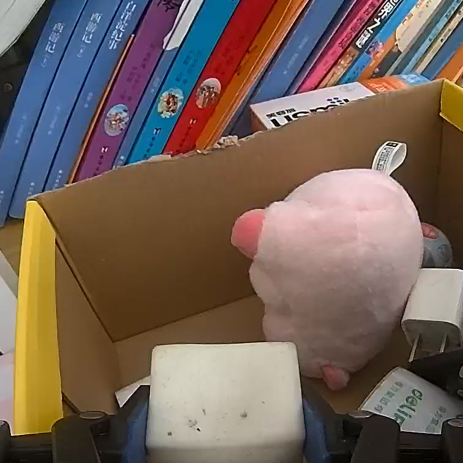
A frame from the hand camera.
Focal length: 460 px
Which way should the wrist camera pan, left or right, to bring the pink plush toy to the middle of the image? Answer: right
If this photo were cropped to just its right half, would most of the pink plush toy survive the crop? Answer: yes
